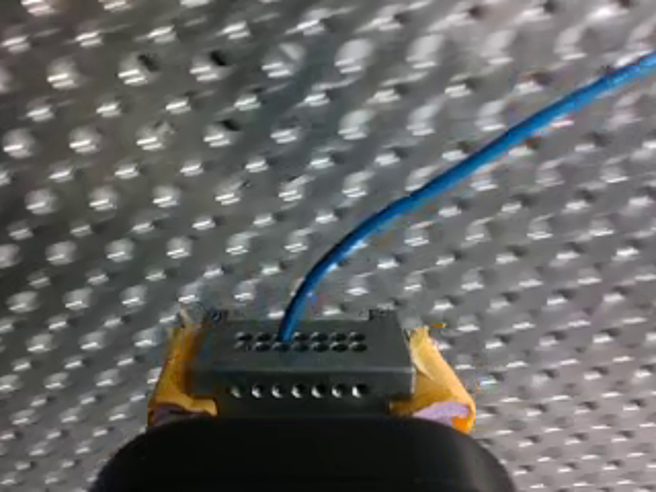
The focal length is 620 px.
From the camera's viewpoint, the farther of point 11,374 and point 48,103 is point 11,374.
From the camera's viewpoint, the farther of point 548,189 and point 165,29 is point 548,189.
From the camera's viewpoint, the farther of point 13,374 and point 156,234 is point 13,374.
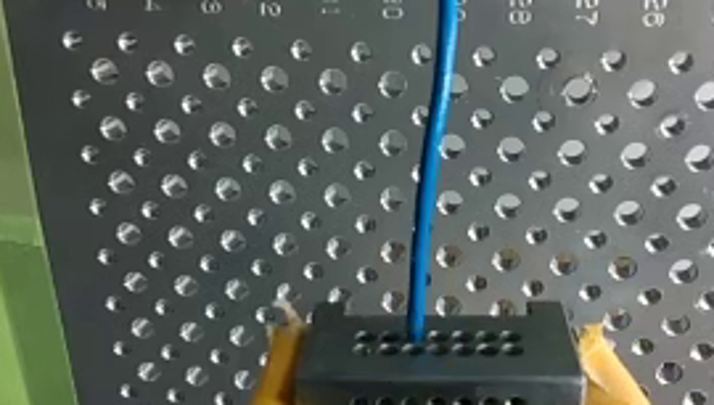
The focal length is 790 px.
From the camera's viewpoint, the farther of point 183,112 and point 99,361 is point 99,361.
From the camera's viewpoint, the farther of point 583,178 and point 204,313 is point 204,313.
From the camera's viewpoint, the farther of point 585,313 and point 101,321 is point 101,321.
